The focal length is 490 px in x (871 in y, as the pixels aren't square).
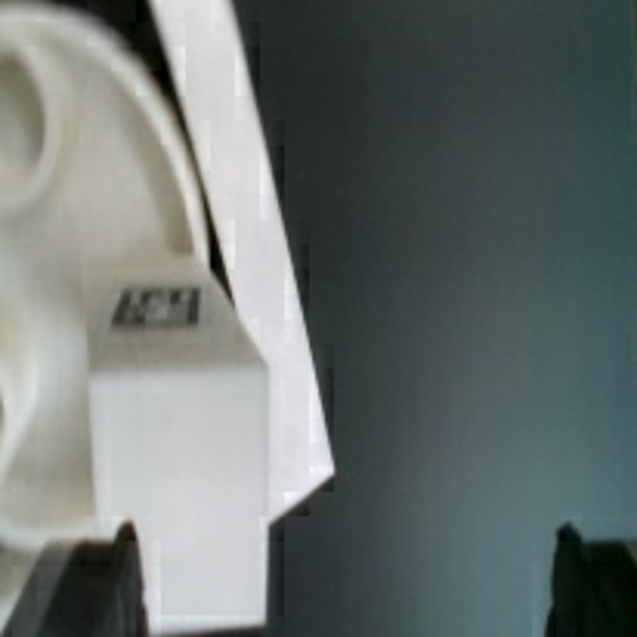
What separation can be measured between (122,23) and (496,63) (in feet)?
0.468

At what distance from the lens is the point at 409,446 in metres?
0.221

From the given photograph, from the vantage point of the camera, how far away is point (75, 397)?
0.176 m

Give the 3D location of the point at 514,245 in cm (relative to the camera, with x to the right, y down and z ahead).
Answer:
(8.6, -1.8, 21.5)

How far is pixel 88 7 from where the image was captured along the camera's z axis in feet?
0.539

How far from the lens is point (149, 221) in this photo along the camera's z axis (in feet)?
0.560

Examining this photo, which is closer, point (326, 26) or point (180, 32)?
point (180, 32)

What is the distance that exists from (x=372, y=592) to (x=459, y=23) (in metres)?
0.146

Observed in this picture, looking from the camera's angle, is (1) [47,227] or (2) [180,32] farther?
(1) [47,227]

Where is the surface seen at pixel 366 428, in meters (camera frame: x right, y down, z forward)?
(0.021, 0.027, 0.215)

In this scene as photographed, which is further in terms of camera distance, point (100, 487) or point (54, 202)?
point (54, 202)

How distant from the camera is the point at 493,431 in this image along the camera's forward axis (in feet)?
0.750

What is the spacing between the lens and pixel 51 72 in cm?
15.2

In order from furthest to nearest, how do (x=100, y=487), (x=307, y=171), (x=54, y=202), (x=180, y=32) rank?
(x=307, y=171)
(x=54, y=202)
(x=180, y=32)
(x=100, y=487)

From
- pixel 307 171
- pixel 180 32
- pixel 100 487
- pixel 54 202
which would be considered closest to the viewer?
pixel 100 487

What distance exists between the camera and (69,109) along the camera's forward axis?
0.522 ft

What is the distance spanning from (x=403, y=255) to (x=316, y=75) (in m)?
0.055

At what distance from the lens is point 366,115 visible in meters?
0.192

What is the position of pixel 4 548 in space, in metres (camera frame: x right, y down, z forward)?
(-0.117, 0.049, 0.183)

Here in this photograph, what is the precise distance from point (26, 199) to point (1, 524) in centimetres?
6.0

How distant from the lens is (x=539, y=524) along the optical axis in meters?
0.243

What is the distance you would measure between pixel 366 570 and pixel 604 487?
12.4cm

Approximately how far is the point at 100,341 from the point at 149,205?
6.5 cm
